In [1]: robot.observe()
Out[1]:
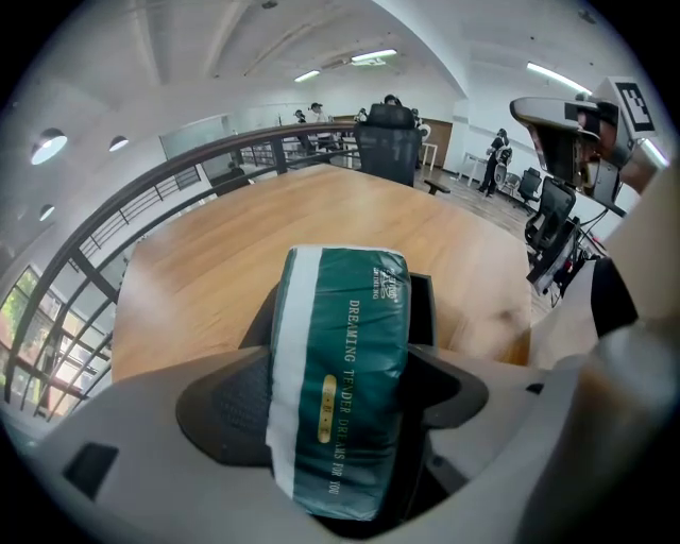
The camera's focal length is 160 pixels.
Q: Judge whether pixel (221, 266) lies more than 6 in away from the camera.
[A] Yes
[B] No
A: A
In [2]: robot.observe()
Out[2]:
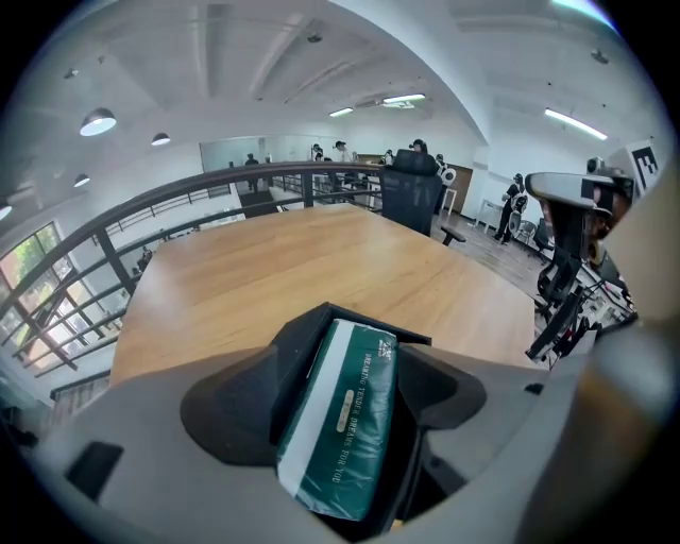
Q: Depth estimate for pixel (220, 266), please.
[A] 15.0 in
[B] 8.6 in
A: A
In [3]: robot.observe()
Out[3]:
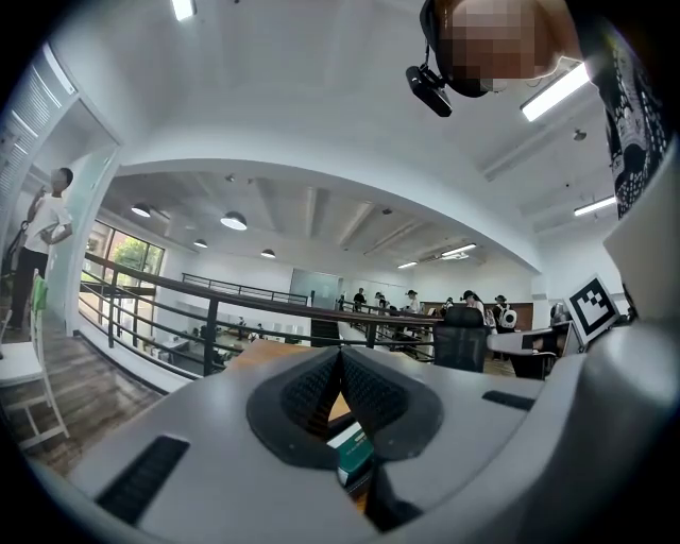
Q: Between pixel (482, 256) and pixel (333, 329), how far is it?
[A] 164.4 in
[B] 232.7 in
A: B
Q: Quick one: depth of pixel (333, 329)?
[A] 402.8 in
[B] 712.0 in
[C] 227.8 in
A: C
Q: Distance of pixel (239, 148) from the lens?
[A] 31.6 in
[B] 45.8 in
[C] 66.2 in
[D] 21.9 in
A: B
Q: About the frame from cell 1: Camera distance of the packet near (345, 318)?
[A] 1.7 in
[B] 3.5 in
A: B
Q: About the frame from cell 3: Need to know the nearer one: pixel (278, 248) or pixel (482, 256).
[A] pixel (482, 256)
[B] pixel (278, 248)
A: A
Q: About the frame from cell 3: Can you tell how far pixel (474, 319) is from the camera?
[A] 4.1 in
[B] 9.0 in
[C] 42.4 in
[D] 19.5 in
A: C
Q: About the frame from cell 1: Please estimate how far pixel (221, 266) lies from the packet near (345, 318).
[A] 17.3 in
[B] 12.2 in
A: B
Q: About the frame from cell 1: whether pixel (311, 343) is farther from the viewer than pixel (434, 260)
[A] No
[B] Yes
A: A
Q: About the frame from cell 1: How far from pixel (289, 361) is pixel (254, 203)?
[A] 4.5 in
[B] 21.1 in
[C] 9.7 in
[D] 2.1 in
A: B
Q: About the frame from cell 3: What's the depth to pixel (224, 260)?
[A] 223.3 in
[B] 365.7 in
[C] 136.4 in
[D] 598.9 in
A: A
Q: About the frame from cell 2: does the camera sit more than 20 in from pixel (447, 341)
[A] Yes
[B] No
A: B
